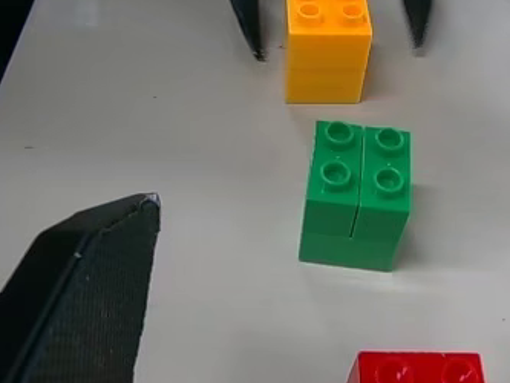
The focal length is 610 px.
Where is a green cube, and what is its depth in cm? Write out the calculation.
Position in the image: (337, 160)
Opposite edges: (328, 235), (341, 123)
Apparent size = sqrt((341 - 328)^2 + (235 - 123)^2) = 113 px
Physical size: about 3.4 cm
Depth = focal length * physical size / apparent size = 610 * 3.4 / 113 = 18.4 cm
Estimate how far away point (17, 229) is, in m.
0.195
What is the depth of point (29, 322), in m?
0.061
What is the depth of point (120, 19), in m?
0.262
